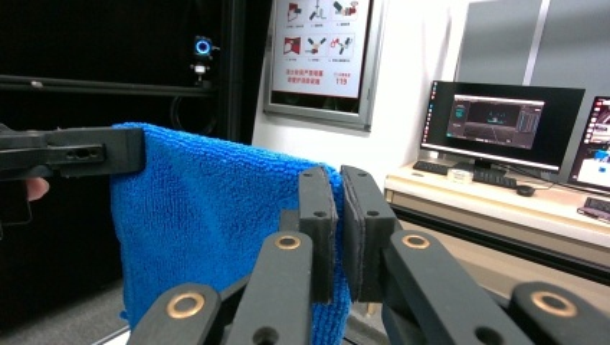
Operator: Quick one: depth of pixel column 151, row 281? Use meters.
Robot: Approx. 0.202m
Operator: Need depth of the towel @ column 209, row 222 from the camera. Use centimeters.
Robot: Approx. 16.6cm
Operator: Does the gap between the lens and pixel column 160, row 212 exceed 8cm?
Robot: Yep
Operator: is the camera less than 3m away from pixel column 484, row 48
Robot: Yep
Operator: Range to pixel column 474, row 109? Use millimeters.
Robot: Approx. 1503mm
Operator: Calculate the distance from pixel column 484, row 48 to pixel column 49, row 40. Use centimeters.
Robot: Approx. 189.6cm
